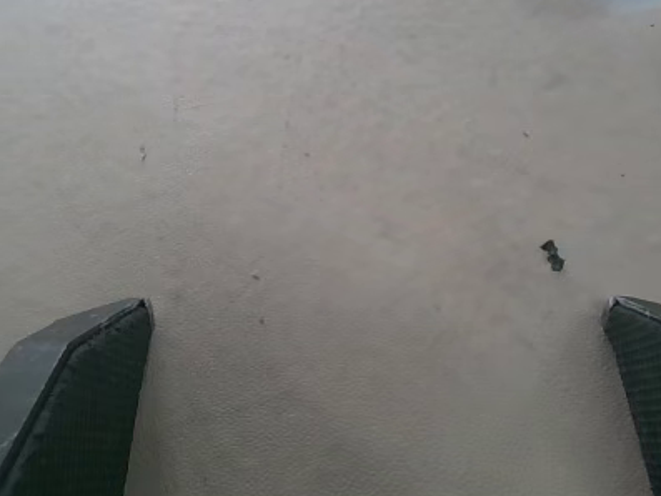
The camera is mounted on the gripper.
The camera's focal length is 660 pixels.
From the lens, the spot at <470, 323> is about 4 inches away.
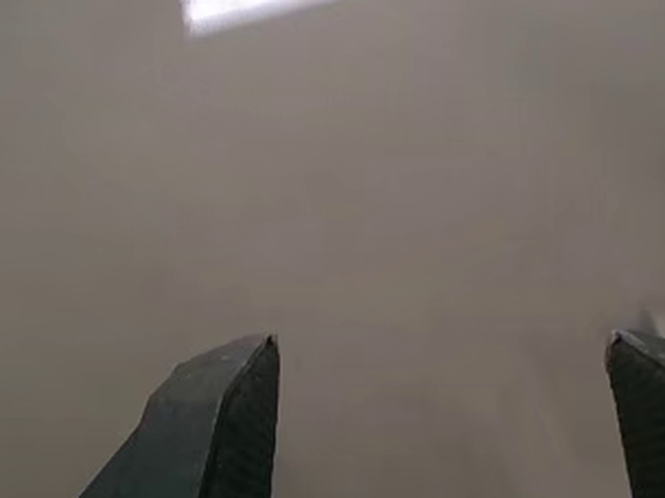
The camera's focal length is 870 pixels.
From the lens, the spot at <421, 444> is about 4 inches away.
